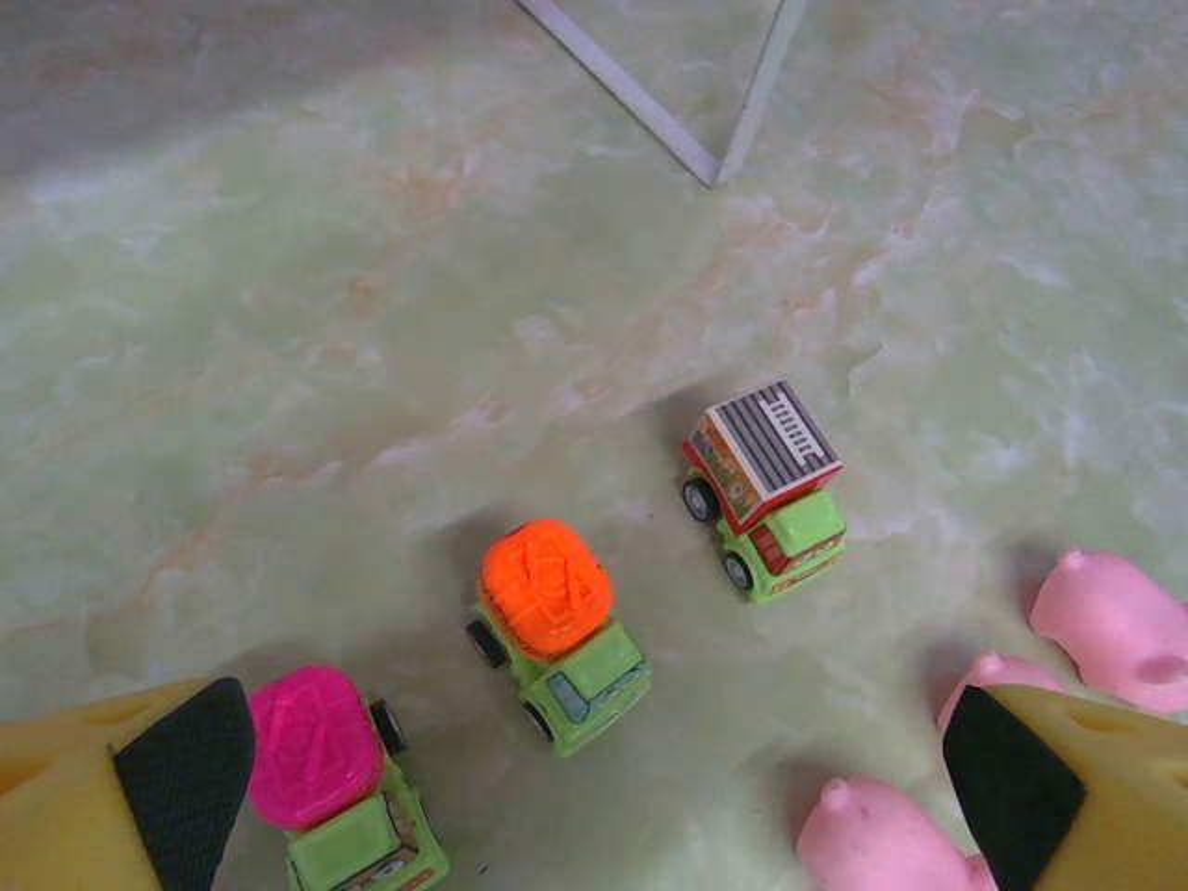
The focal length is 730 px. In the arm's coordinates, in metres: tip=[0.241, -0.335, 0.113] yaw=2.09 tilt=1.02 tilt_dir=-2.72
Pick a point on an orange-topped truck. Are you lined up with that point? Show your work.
Orange-topped truck: at (546, 622)
Where the gripper would land if it went straight down: (546, 750)
Offset right in the image ≈ -0.003 m
Offset up in the image ≈ 0.023 m
Image right, in the arm's axes = (cos(yaw), sin(yaw)) = (cos(2.09), sin(2.09)) = (-0.496, 0.868)
Image up, in the arm's axes = (-sin(yaw), cos(yaw)) = (-0.868, -0.496)
Move = offset right × image right + offset up × image up = -0.003 × (-0.496, 0.868) + 0.023 × (-0.868, -0.496) = (-0.018, -0.014) m
Goal = tip + move = (0.241, -0.335) + (-0.018, -0.014) = (0.223, -0.349) m
Length of the move = √((-0.018)² + (-0.014)²) = 0.023 m
Lined up (within 0.02 m)? 0.023 ≥ 0.02, so no
